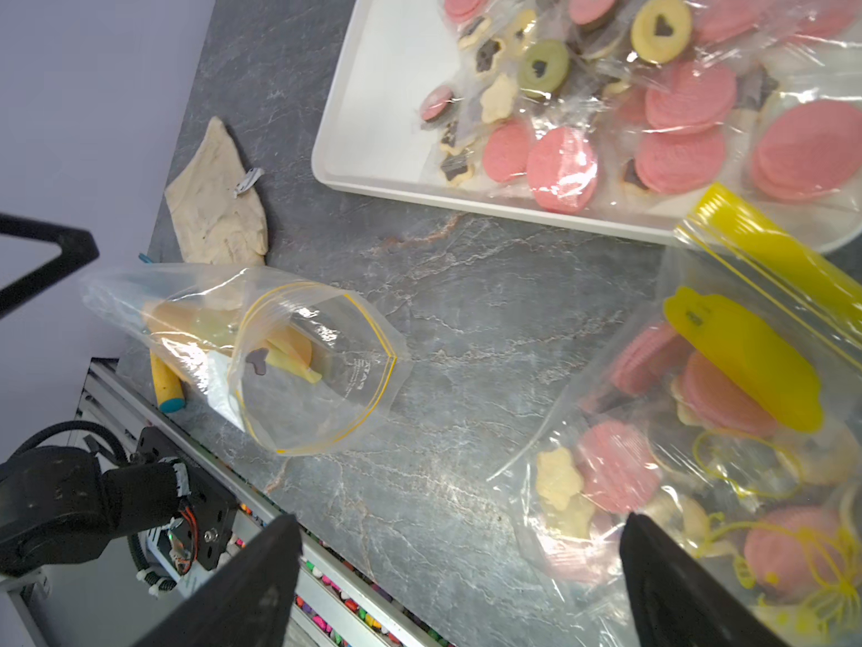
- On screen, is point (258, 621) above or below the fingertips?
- below
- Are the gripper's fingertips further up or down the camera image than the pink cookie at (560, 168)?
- down
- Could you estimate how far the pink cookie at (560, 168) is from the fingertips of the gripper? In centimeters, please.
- 20.4 centimeters
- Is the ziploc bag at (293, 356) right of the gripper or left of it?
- left
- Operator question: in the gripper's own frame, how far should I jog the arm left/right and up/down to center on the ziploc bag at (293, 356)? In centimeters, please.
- 15.0 centimeters to the left, 8.7 centimeters down
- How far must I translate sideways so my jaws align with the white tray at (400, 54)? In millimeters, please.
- 55 millimeters to the left
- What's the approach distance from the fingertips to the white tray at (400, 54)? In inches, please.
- 13.8 inches
